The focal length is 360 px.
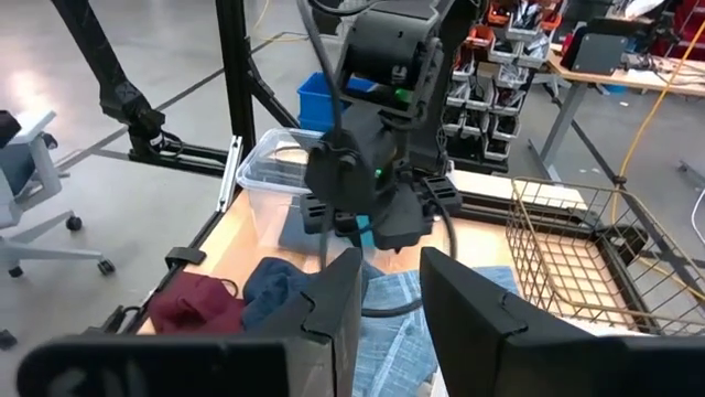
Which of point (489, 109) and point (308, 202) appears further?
point (489, 109)

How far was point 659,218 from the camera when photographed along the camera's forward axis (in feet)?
7.421

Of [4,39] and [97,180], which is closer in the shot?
[97,180]

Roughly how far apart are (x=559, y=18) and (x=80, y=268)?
269.2 cm

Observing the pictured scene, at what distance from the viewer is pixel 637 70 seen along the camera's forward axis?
200.2 cm

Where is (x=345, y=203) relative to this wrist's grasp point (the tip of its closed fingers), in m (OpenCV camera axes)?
(-0.018, -0.017, 0.186)

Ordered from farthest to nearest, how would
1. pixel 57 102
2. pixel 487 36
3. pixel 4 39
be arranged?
pixel 4 39
pixel 57 102
pixel 487 36

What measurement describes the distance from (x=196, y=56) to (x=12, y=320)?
3160 millimetres

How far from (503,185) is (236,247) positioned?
597 millimetres

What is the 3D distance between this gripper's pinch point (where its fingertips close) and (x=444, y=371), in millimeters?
35

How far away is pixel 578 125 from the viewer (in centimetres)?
328.5

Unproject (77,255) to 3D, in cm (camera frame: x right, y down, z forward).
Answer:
(-117.1, 22.9, 149.0)

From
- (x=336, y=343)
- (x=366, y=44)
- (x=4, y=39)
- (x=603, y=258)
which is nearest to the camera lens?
(x=336, y=343)

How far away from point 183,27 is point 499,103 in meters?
4.211

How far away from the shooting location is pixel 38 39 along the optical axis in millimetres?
3750

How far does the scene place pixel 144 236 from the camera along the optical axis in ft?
5.692

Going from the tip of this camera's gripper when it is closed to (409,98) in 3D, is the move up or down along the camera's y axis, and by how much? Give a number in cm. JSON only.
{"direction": "up", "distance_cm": 10.4}

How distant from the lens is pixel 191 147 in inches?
32.03

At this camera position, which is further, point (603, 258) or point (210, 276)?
point (603, 258)

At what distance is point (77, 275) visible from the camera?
1.525m

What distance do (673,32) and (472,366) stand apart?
3.117 meters

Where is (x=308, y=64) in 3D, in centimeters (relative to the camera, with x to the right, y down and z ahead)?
(-47.1, -142.9, 371.5)

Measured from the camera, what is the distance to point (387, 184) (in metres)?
0.327

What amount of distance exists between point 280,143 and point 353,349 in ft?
1.952

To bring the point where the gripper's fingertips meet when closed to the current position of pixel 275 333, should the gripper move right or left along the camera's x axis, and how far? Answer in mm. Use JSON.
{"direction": "left", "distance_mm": 23}

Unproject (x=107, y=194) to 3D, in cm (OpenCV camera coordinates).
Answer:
(-137.9, -3.6, 196.9)

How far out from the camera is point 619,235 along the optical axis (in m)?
0.665
